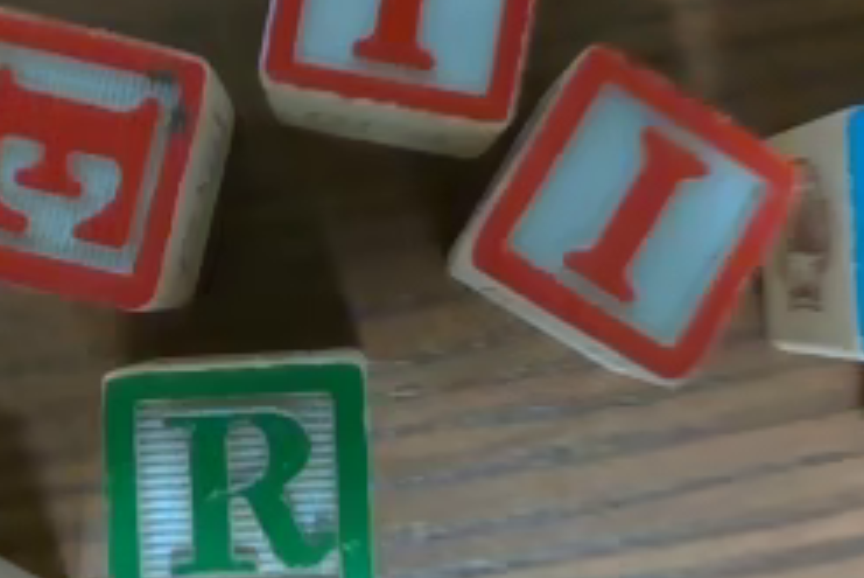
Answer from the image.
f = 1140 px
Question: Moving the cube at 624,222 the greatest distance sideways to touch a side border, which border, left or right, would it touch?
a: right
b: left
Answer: b

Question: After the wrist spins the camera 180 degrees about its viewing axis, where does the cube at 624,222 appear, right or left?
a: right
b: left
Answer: b

